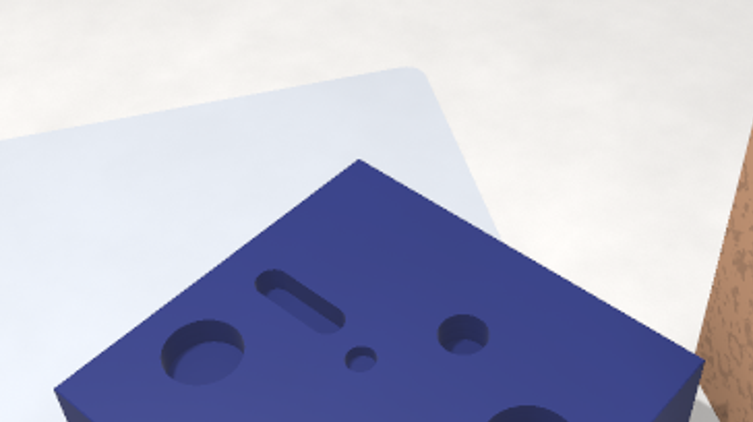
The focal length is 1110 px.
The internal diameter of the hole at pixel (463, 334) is 2 cm.
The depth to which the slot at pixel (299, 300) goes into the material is 1 cm.
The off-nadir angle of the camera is 46°.
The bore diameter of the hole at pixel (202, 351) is 3 cm.
